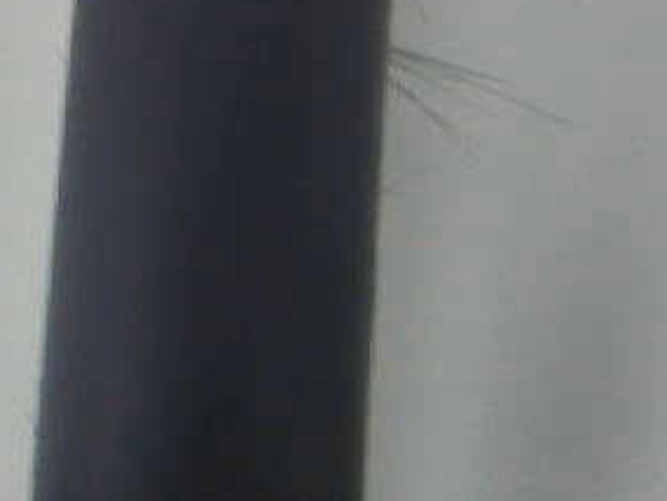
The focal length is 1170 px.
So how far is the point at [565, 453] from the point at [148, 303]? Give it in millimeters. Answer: 292 millimeters
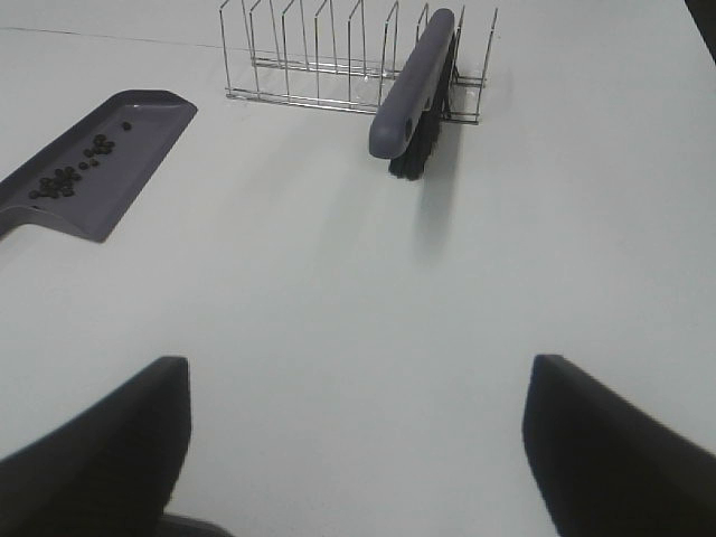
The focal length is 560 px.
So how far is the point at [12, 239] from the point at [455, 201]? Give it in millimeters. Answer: 400 millimeters
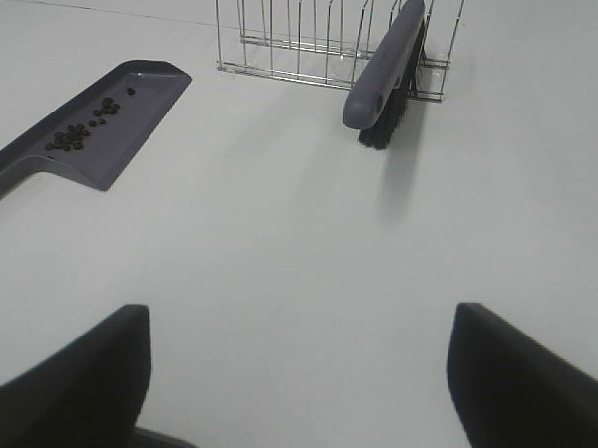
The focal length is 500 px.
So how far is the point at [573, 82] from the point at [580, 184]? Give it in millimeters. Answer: 205 millimeters
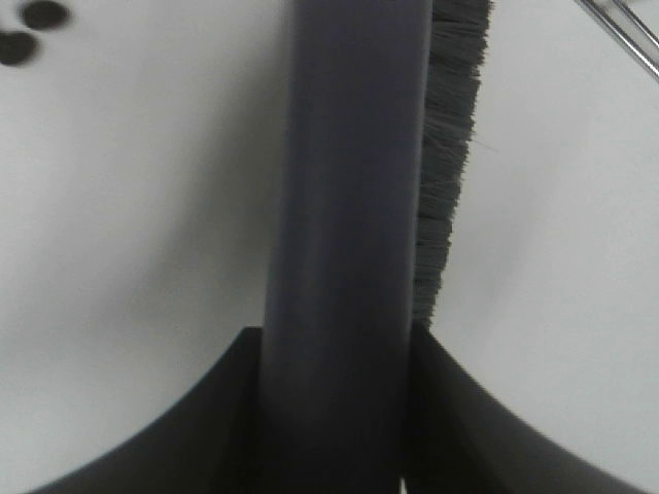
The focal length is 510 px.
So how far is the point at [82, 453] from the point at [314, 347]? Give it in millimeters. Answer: 100 millimeters
